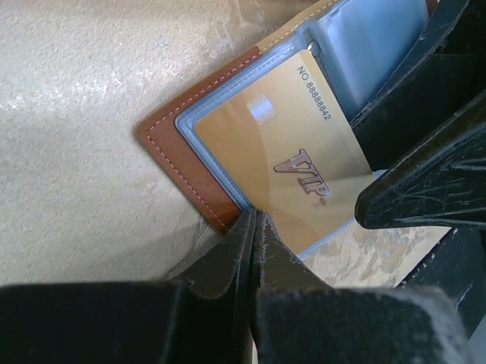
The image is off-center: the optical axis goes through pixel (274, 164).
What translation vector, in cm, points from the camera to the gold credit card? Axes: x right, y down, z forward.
0.3, -1.1, 13.2
